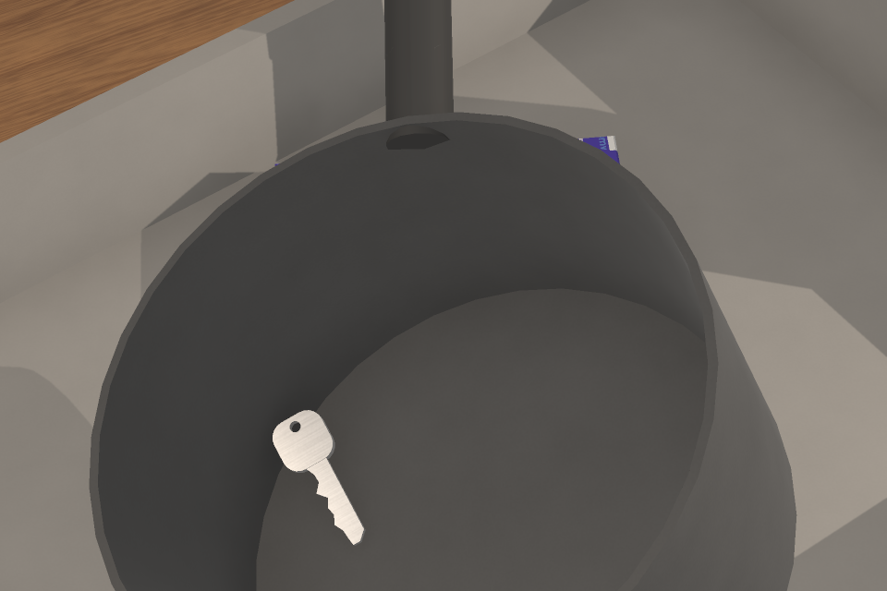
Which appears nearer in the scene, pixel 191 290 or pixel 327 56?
pixel 191 290

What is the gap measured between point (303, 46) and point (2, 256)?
0.150 metres

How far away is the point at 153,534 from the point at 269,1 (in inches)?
53.93

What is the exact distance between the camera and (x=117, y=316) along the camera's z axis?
91.9 cm

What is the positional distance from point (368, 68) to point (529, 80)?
0.249ft

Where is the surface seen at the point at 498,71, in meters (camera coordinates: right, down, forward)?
(0.024, -0.099, 1.006)

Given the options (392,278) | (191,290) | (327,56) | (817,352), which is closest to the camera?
(191,290)

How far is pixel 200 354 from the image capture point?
75.5 cm

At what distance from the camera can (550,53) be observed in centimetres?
101.2

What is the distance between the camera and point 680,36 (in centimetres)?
101.6

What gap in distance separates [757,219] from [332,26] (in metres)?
0.193

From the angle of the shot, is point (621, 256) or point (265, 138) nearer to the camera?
point (621, 256)

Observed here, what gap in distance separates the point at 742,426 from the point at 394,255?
0.537ft

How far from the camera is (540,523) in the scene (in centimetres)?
76.5

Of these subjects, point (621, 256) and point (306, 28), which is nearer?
point (621, 256)

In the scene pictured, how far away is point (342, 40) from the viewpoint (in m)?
0.951

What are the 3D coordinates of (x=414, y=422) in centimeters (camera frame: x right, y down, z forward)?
(-1.0, 4.5, 80.1)

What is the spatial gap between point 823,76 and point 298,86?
232 mm

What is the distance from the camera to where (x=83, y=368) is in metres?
0.902

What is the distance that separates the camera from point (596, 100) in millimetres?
992

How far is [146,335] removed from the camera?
0.728 metres

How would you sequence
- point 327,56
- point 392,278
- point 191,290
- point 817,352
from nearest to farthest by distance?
point 191,290, point 392,278, point 817,352, point 327,56

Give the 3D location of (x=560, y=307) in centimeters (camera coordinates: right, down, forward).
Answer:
(4.1, 0.4, 80.1)
